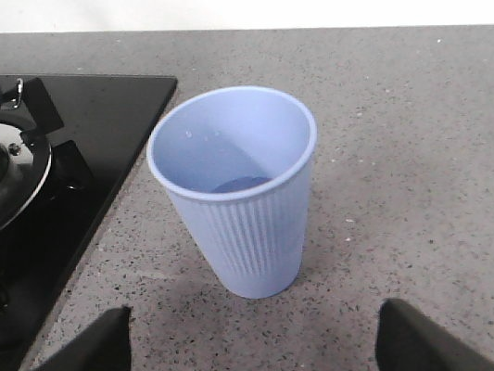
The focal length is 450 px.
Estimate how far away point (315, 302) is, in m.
0.272
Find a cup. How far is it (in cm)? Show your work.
Position in the image: (230, 152)
Opposite edges: (201, 94), (301, 255)
Apparent size = sqrt((301 - 201)^2 + (255 - 94)^2) = 190 px
Actual size: about 10.6 cm
Distance = focal length * actual size / apparent size = 450 * 10.6 / 190 = 25.1 cm
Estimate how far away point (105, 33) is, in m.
0.543
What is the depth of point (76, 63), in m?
0.504
